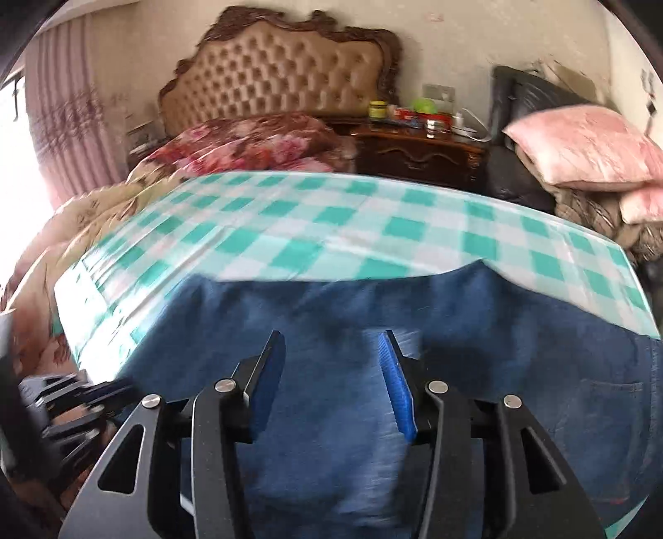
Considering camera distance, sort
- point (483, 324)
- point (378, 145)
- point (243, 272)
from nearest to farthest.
point (483, 324) → point (243, 272) → point (378, 145)

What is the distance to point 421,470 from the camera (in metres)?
0.128

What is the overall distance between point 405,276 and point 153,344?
0.300 metres

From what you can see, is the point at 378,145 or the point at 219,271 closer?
the point at 219,271

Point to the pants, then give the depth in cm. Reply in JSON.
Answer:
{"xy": [352, 315], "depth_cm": 24.1}

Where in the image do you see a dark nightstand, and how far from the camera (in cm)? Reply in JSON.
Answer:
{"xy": [419, 154], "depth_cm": 93.1}

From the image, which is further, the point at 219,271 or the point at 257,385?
the point at 219,271

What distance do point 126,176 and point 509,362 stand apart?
10.040 ft

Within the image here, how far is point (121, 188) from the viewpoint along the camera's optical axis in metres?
0.698

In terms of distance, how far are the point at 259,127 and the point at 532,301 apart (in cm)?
132.9

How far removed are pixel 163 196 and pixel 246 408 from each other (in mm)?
778

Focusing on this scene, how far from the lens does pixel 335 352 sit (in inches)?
8.49

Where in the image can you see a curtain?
(62, 125)

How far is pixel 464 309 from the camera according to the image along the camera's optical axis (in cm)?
21.5

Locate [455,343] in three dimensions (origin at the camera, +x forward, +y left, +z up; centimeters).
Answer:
(19.3, -10.3, -5.7)

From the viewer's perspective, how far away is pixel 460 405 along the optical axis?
0.065m

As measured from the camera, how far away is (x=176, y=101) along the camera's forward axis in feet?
5.080

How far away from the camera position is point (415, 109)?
3.459 ft

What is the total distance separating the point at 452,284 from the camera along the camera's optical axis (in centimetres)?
23.5

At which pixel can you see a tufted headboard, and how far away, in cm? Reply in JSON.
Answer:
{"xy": [282, 71], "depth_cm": 116.8}

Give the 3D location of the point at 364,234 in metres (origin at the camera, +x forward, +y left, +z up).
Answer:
(0.351, -0.043, 0.057)
